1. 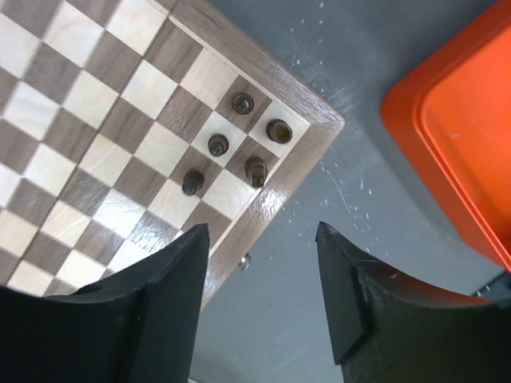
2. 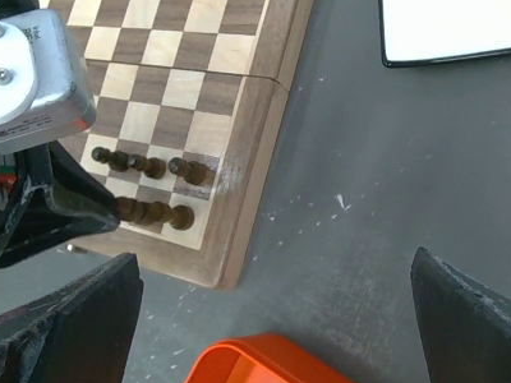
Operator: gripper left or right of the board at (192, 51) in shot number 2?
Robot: right
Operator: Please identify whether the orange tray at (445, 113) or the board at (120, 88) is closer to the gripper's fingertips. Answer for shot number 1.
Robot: the board
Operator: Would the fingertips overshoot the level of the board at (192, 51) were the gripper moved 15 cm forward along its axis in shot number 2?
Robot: no
